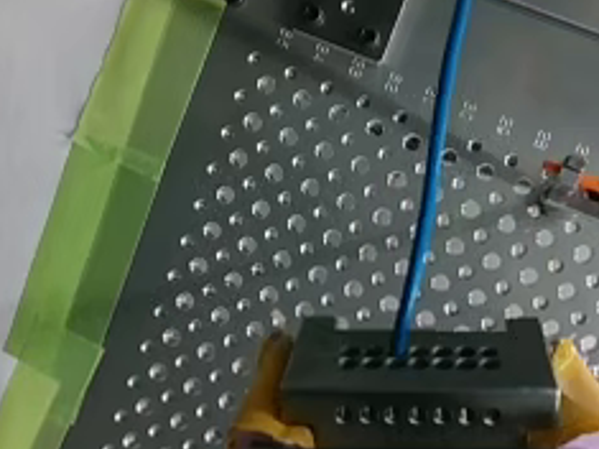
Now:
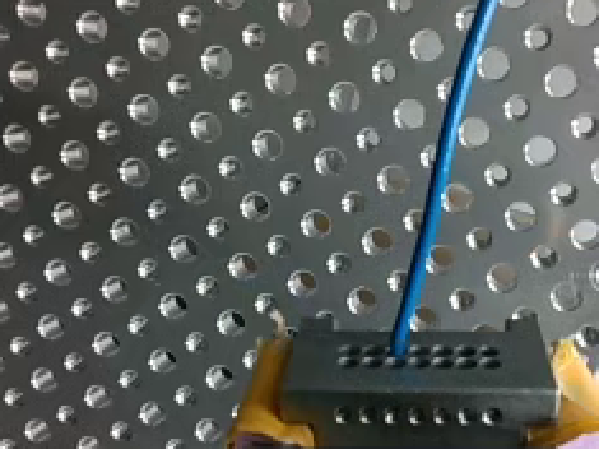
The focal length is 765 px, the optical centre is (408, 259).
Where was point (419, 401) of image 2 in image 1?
moved
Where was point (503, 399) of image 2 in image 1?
moved
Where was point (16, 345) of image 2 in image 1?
out of view
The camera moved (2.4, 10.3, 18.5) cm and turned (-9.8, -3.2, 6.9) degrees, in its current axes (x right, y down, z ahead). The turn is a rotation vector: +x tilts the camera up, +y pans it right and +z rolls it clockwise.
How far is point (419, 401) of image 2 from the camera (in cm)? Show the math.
In image 1: it moved, so can't triangulate
Depth ≈ 11.3 cm
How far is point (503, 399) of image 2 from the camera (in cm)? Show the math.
In image 1: it moved, so can't triangulate
Depth ≈ 11.2 cm
